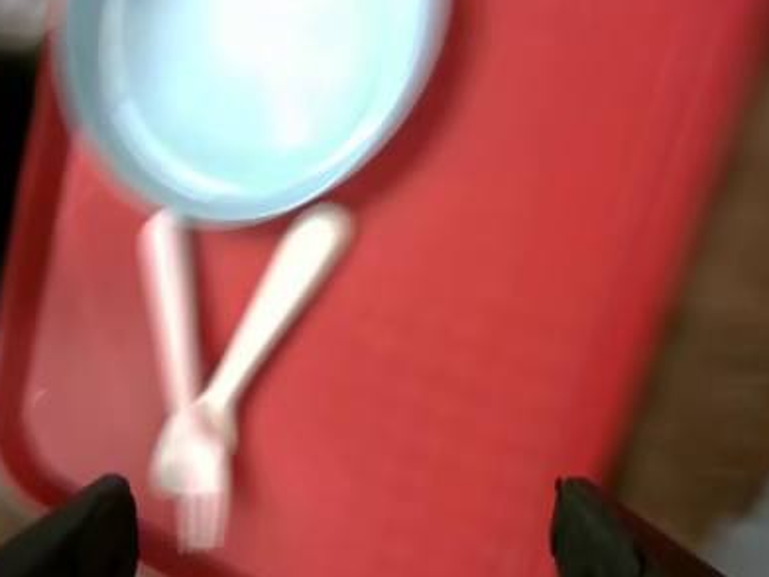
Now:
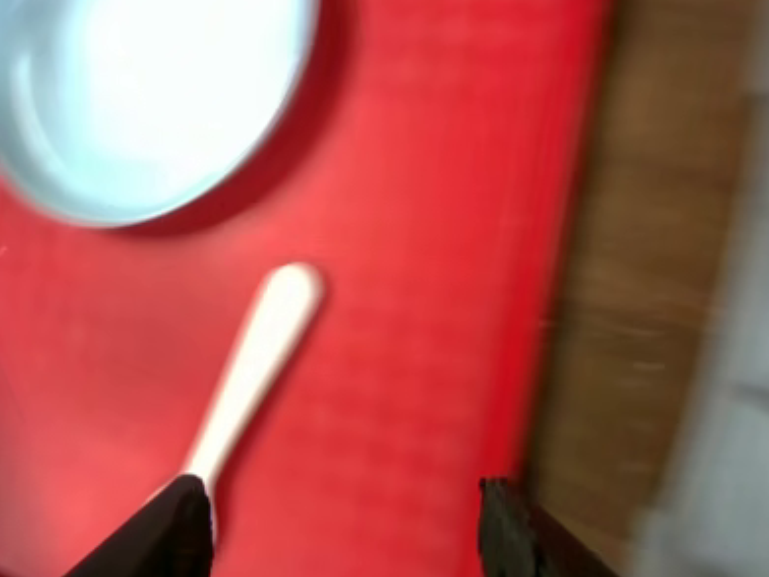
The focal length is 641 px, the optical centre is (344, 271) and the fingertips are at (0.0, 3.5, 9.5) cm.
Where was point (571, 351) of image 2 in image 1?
[677, 358]
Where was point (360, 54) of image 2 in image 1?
[484, 57]
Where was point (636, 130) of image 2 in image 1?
out of view
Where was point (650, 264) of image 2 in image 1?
out of view
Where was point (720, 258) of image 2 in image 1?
out of view
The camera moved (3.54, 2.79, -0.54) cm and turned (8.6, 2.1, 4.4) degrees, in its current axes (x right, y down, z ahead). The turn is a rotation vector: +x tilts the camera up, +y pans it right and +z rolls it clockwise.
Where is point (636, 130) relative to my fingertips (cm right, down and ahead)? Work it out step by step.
Same point in image 1: out of view, so can't triangulate
Depth by eye ≈ 23.9 cm
Right of the camera = (x - centre x) * depth / focal length = (636 - 344) * 23.9 / 641 = 10.9 cm
Down from the camera = (y - centre y) * depth / focal length = (130 - 271) * 23.9 / 641 = -5.3 cm
From the fingertips = (right, down, depth) - fingertips = (10.9, -5.3, 23.9) - (0.0, 3.5, 9.5) = (10.9, -8.8, 14.4) cm
Is that point where the fingertips would close? no
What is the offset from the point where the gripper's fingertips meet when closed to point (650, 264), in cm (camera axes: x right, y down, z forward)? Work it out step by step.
Same point in image 1: out of view, so can't triangulate
Depth by eye ≈ 23.5 cm
Right of the camera = (x - centre x) * depth / focal length = (650 - 344) * 23.5 / 641 = 11.2 cm
Down from the camera = (y - centre y) * depth / focal length = (264 - 271) * 23.5 / 641 = -0.3 cm
From the fingertips = (right, down, depth) - fingertips = (11.2, -0.3, 23.5) - (0.0, 3.5, 9.5) = (11.2, -3.8, 14.0) cm
Is that point where the fingertips would close? no
